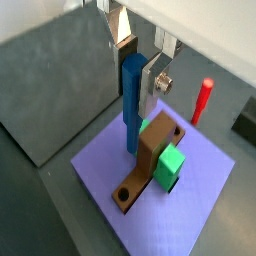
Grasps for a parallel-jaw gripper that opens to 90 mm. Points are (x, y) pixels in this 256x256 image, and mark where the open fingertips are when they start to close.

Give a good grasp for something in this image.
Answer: [[194, 91], [212, 101]]

